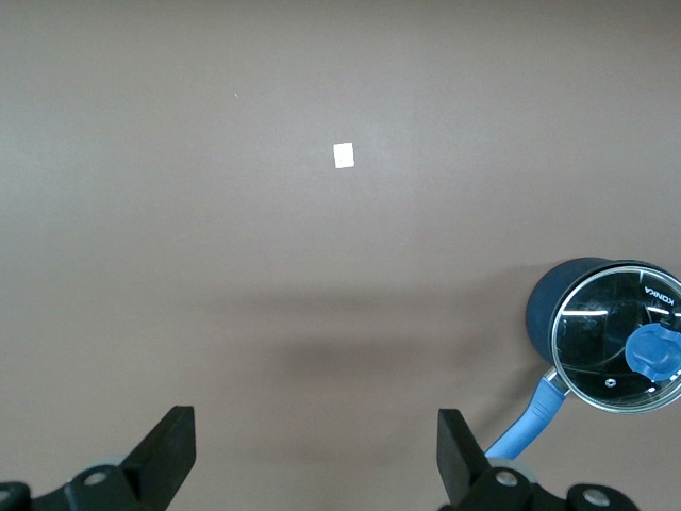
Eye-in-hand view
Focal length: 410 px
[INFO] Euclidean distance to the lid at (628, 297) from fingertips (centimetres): 44.1
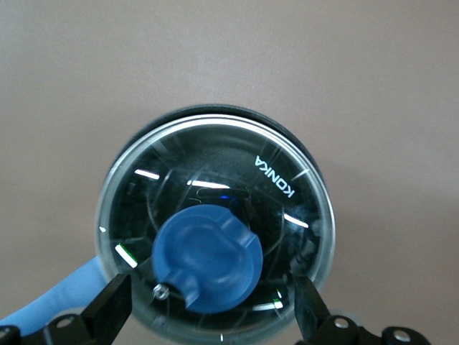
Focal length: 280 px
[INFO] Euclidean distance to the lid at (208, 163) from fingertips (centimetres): 7.4
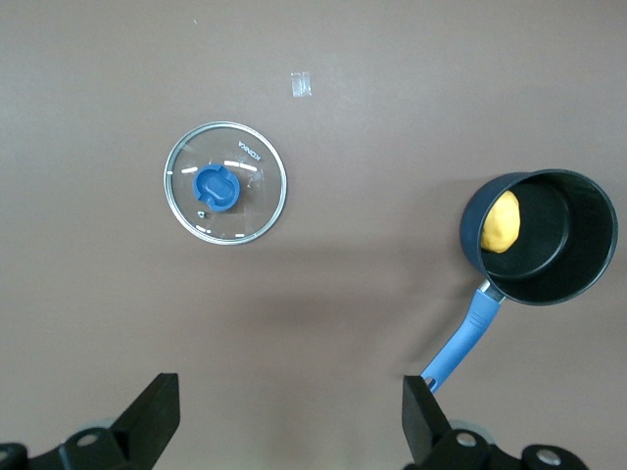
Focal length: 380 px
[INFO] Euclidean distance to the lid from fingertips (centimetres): 36.3
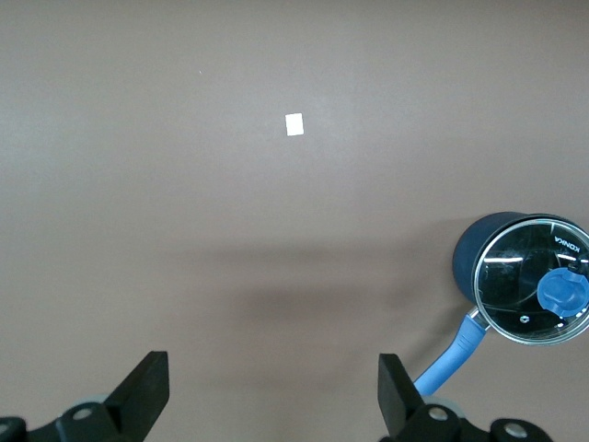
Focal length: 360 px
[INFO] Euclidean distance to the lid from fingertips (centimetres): 43.1
